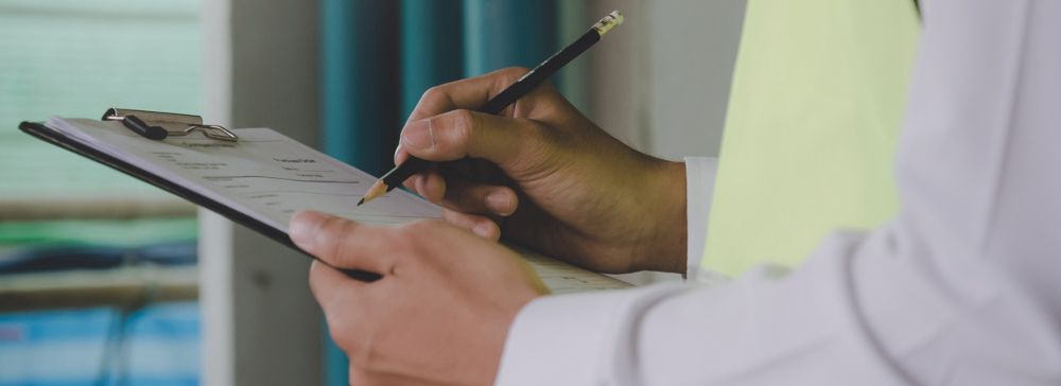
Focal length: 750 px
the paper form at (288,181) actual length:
12.0 inches
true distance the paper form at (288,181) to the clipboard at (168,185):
2.9 inches
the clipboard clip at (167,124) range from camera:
16.7 inches
